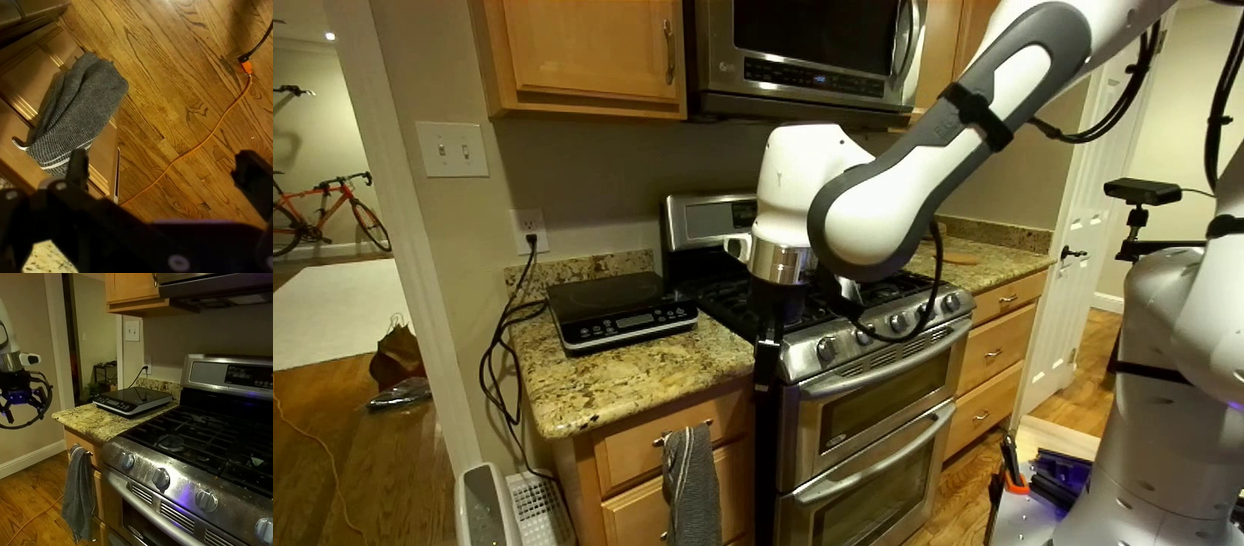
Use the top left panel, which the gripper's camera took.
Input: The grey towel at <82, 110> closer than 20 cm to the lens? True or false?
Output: False.
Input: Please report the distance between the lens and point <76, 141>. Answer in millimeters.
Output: 450 mm.
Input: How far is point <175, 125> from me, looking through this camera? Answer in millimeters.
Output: 1295 mm.
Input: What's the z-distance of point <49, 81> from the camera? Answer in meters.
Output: 0.612 m.
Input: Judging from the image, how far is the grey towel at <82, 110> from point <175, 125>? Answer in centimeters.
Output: 82.6 cm.
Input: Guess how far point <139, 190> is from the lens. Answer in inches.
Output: 58.1 in.
